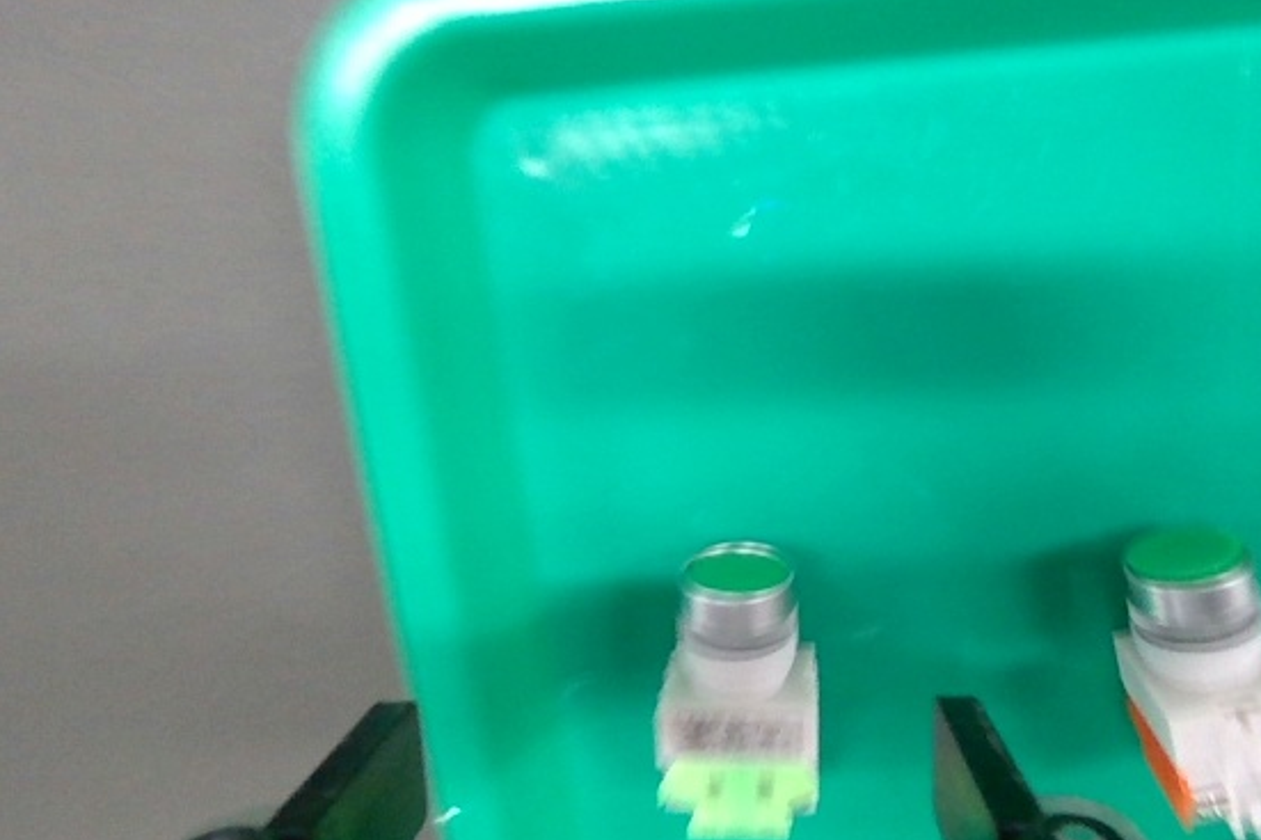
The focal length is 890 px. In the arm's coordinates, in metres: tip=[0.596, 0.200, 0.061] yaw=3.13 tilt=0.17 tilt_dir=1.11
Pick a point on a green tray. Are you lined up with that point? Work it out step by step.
Green tray: at (914, 209)
Where the gripper would land: (702, 662)
Error right in the image ≈ 0.047 m
Error up in the image ≈ 0.099 m
Image right, in the arm's axes = (cos(yaw), sin(yaw)) = (cos(3.13), sin(3.13)) = (-1.000, 0.012)
Image up, in the arm's axes = (-sin(yaw), cos(yaw)) = (-0.012, -1.000)
Move = error right × image right + error up × image up = 0.047 × (-1.000, 0.012) + 0.099 × (-0.012, -1.000) = (-0.048, -0.098) m
Goal = tip + move = (0.596, 0.200) + (-0.048, -0.098) = (0.548, 0.102) m
Length of the move = √((-0.048)² + (-0.098)²) = 0.109 m
Lined up (within 0.02 m)? 0.109 ≥ 0.02, so no
